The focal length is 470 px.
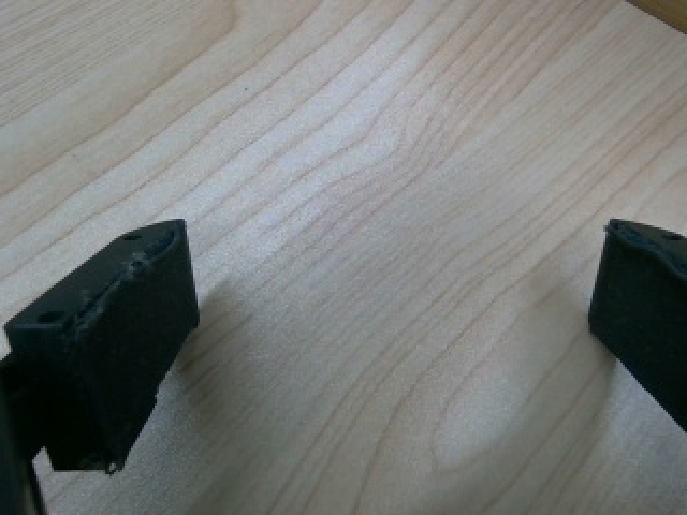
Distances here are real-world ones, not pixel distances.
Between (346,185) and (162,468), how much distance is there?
71mm

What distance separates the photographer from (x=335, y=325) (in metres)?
0.098

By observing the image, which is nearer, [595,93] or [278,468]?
[278,468]

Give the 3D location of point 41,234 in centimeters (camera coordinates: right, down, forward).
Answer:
(-6.9, -0.5, 10.9)

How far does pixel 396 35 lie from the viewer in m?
0.131

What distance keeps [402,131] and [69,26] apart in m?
0.101

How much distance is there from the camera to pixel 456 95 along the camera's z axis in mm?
122

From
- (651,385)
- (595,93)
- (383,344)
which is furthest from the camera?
(595,93)

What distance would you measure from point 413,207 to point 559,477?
6.3 centimetres

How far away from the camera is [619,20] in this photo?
0.430ft

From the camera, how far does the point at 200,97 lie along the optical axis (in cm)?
12.4

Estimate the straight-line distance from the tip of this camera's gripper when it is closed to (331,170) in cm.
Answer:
2.9

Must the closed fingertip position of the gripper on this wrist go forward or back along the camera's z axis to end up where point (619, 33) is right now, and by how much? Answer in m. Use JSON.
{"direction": "forward", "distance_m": 0.018}

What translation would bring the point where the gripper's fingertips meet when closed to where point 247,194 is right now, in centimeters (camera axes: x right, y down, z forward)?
(-3.7, -1.7, 0.1)

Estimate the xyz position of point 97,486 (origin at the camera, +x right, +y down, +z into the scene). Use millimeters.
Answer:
(-45, 42, 87)

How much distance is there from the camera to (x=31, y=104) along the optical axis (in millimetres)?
125

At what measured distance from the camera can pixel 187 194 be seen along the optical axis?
4.42 inches

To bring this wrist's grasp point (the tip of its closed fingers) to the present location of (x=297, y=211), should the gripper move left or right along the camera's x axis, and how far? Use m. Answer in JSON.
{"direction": "left", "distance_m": 0.025}

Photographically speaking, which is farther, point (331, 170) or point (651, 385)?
point (331, 170)

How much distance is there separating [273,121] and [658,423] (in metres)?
0.109

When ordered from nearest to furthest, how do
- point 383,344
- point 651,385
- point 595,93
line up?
point 651,385 → point 383,344 → point 595,93

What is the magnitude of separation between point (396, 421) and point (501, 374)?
0.077ft

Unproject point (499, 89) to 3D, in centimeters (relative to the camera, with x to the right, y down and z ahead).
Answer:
(4.2, -4.5, 12.2)

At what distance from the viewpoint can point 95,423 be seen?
6.3 cm

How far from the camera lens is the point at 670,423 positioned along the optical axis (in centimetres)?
8.8

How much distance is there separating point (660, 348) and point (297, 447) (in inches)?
2.58
